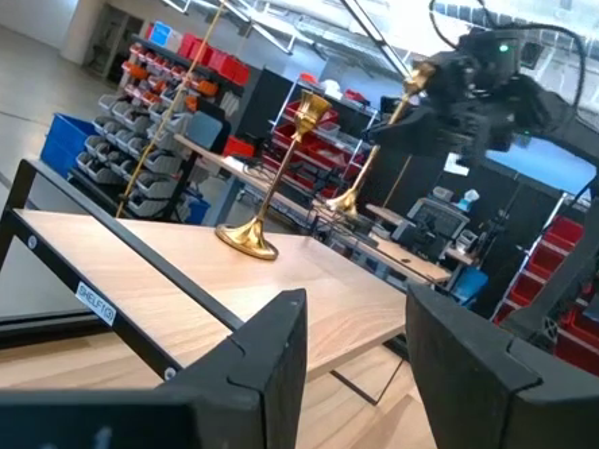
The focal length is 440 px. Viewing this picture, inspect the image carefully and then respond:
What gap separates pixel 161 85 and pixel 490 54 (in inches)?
115.23

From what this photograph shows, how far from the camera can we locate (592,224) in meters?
0.672

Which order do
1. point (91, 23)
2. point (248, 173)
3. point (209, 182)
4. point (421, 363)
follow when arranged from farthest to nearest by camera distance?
point (91, 23)
point (209, 182)
point (248, 173)
point (421, 363)

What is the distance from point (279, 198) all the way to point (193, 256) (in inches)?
80.33

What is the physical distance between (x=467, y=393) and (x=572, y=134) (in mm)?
633

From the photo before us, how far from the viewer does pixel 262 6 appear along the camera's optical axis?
5.059m

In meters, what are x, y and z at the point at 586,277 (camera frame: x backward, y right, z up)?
(-0.669, 0.456, -0.084)

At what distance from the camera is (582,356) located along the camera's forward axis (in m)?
3.580

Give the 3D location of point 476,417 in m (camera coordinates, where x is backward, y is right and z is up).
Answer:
(-0.066, 0.028, -0.030)

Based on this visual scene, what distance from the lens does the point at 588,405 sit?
1.70 inches

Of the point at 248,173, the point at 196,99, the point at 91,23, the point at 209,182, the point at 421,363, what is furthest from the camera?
the point at 91,23

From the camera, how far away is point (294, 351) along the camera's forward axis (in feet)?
0.273

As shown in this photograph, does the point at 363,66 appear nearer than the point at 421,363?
No

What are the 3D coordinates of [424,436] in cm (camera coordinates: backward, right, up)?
(-53.0, 15.5, -26.3)

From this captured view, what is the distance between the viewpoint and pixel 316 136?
522.5 cm

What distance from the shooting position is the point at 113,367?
398 millimetres

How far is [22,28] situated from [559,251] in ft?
22.187

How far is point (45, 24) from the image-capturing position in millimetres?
5563

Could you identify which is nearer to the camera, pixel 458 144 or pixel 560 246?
pixel 458 144

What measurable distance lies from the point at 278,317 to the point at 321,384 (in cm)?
49.7

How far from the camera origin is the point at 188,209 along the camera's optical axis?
11.350 feet

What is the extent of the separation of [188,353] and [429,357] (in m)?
0.154
